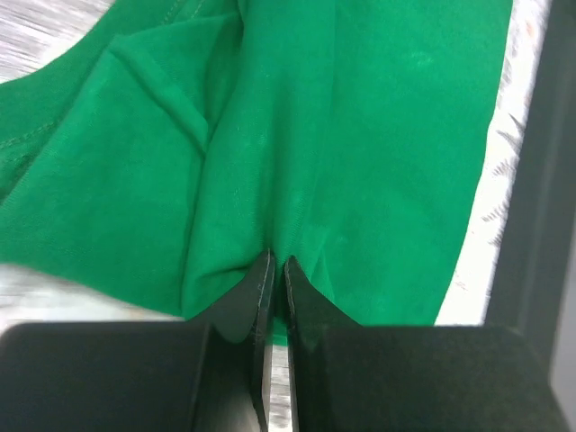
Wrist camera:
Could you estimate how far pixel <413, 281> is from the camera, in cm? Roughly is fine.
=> From the lens, pixel <413, 281> is about 20 cm away.
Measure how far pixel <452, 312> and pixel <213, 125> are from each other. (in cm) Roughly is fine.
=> Measured in 3D, the distance from pixel <452, 312> to pixel <213, 125> is 21 cm.
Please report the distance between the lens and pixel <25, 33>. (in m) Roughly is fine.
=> The distance from the camera to pixel <25, 33> is 0.13 m.
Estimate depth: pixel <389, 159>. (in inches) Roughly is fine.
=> From the lens, pixel <389, 159> is about 8 in away.
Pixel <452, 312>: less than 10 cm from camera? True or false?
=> False
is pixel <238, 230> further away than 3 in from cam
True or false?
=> True
